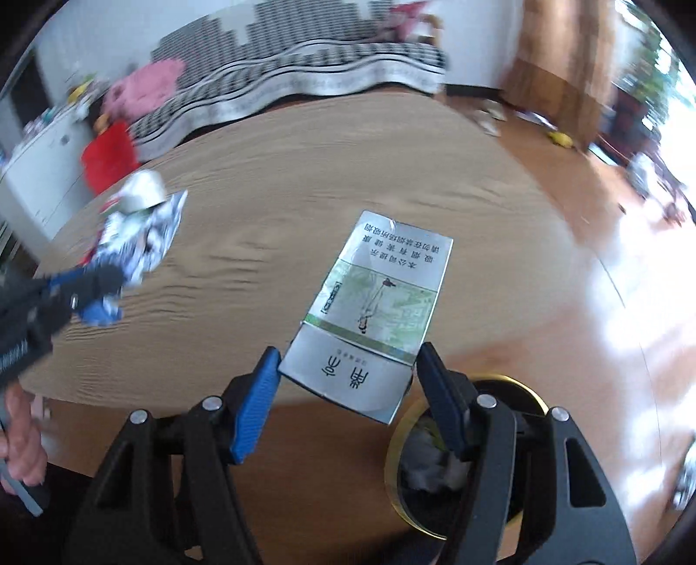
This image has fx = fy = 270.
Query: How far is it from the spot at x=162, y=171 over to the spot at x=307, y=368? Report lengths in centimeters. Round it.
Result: Close to 52 cm.
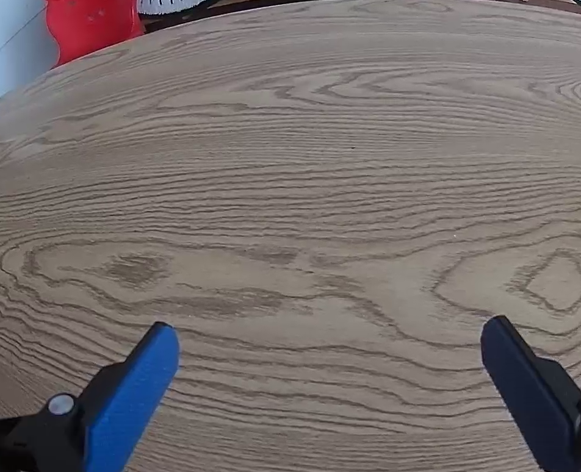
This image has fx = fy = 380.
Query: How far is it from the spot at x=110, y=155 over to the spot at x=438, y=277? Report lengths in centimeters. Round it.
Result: Close to 29 cm.
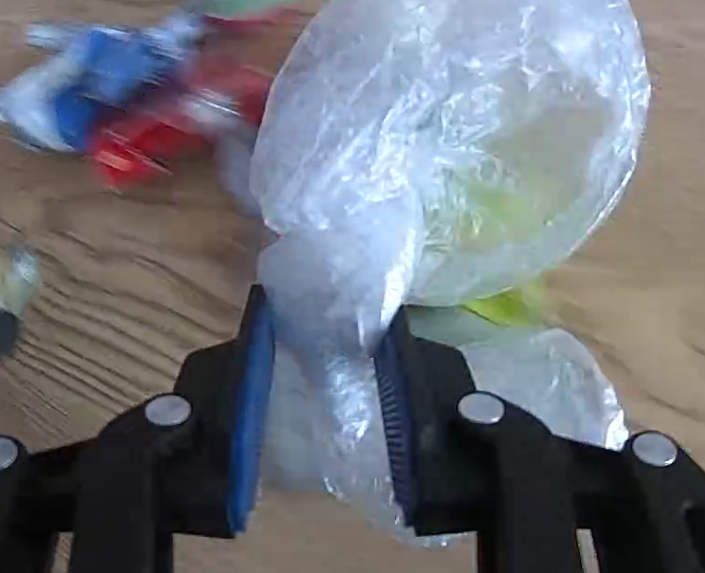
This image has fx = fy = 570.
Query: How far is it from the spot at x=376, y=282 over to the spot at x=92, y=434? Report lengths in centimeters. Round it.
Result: Close to 17 cm.
